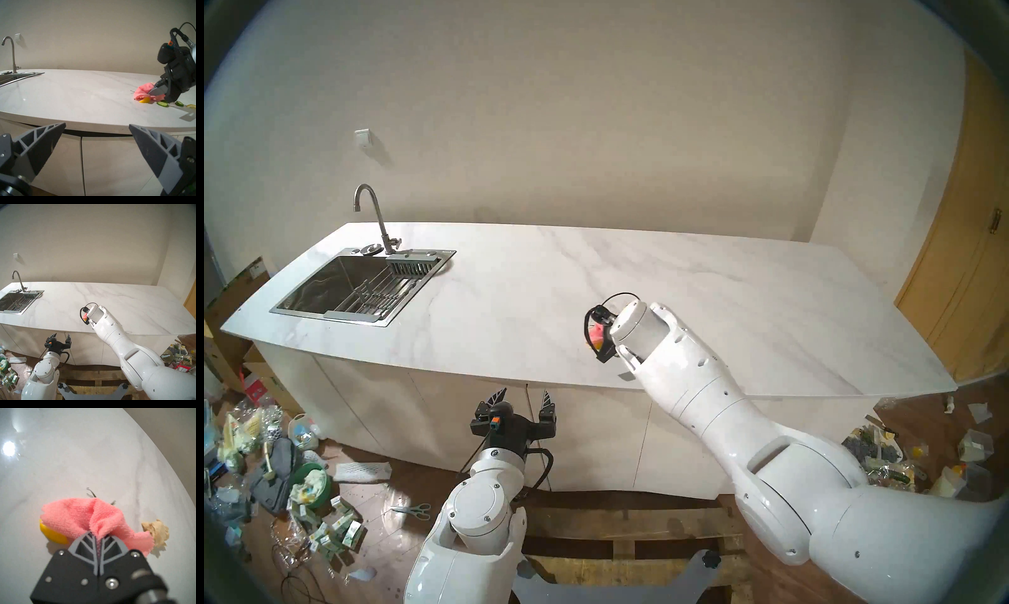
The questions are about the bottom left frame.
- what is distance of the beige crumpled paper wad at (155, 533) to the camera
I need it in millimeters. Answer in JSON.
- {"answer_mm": 167}
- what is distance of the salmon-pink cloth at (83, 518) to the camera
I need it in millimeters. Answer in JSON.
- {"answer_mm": 115}
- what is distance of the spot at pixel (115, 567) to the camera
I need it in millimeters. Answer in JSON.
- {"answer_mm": 61}
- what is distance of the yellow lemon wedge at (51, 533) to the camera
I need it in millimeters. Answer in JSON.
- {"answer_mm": 103}
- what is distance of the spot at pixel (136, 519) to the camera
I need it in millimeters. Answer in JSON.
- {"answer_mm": 192}
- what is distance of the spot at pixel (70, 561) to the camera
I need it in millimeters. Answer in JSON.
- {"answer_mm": 66}
